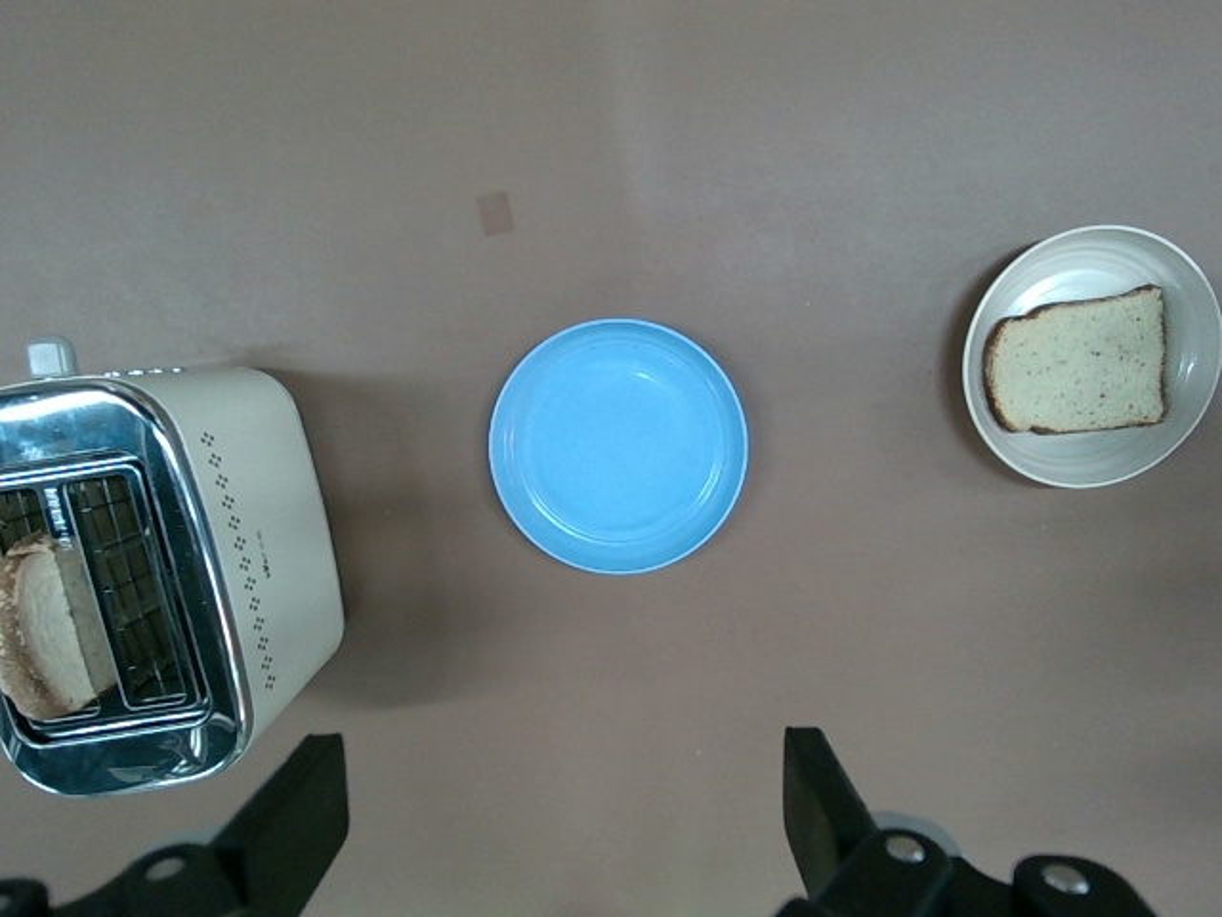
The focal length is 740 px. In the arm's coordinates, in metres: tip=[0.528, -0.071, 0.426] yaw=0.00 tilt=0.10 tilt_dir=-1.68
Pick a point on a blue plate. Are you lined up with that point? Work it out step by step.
Blue plate: pixel (617, 440)
Going straight down, the gripper lands at: (609, 445)
Error right in the image ≈ 0.006 m
Error up in the image ≈ 0.004 m
Image right, in the arm's axes = (cos(yaw), sin(yaw)) = (cos(0.00), sin(0.00)) = (1.000, 0.000)
Image up, in the arm's axes = (-sin(yaw), cos(yaw)) = (0.000, 1.000)
Move = error right × image right + error up × image up = 0.006 × (1.000, 0.000) + 0.004 × (0.000, 1.000) = (0.006, 0.004) m
Target = tip + move = (0.528, -0.071) + (0.006, 0.004) = (0.534, -0.067) m
Distance to move = √(0.006² + 0.004²) = 0.007 m
Lined up (within 0.02 m)? 0.007 < 0.02, so yes
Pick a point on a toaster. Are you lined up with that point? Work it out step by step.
Toaster: pixel (167, 478)
Going straight down, the gripper lands at: (609, 445)
Error right in the image ≈ -0.246 m
Error up in the image ≈ 0.014 m, ignoring height (the point only appears below the landing spot because of the viewpoint)
Image right, in the arm's axes = (cos(yaw), sin(yaw)) = (cos(0.00), sin(0.00)) = (1.000, 0.000)
Image up, in the arm's axes = (-sin(yaw), cos(yaw)) = (0.000, 1.000)
Move = error right × image right + error up × image up = -0.246 × (1.000, 0.000) + 0.014 × (0.000, 1.000) = (-0.246, 0.014) m
Target = tip + move = (0.528, -0.071) + (-0.246, 0.014) = (0.282, -0.057) m
Distance to move = √((-0.246)² + 0.014²) = 0.246 m
Lined up (within 0.02 m)? 0.246 ≥ 0.02, so no
